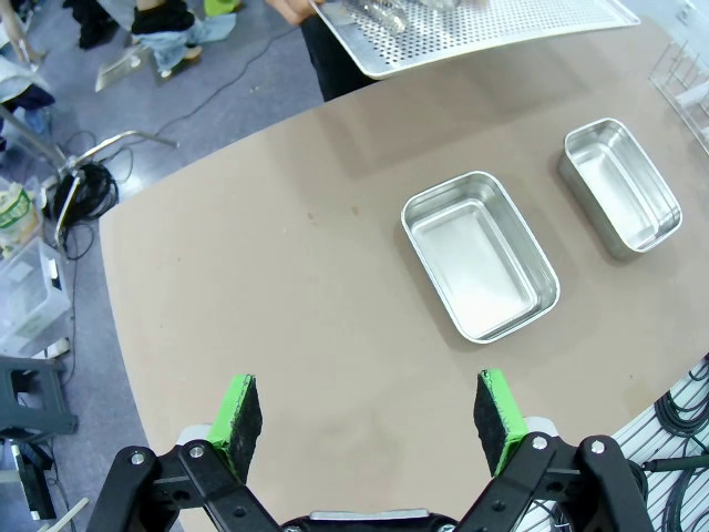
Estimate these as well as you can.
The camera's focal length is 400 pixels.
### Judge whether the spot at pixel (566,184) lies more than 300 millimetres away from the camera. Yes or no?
yes

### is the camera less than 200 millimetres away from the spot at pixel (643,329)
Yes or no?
no

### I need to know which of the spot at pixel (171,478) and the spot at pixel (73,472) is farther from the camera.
spot at pixel (73,472)

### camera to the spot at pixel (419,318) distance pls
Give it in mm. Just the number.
463

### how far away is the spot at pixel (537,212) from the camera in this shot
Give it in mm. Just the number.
485

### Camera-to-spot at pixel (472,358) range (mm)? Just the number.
442

